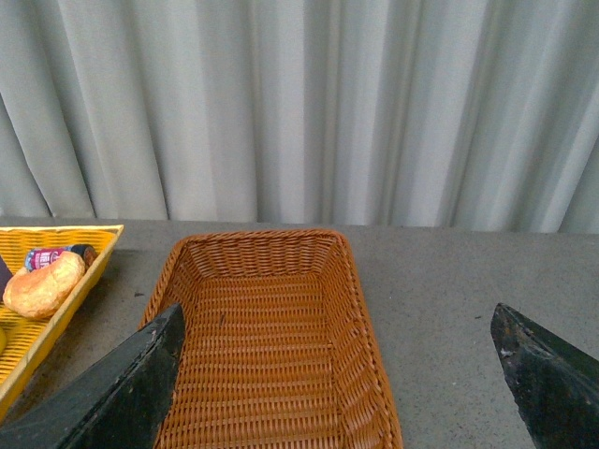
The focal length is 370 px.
Q1. Is the spot at pixel (x=354, y=328) farther from the camera than the spot at pixel (x=284, y=198), or is it the other way around?
A1. spot at pixel (x=284, y=198)

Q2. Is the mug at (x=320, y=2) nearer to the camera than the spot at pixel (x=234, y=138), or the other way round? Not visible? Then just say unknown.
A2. unknown

Q3. Could you tell me how far apart the spot at pixel (x=366, y=33) and the spot at pixel (x=529, y=151) really are? (in inches) Number only.
A3. 13.3

Q4. Find the brown basket. Give the pixel, then the depth in inches. Not visible? Then just say unknown.
A4. (x=263, y=337), 17.7 inches

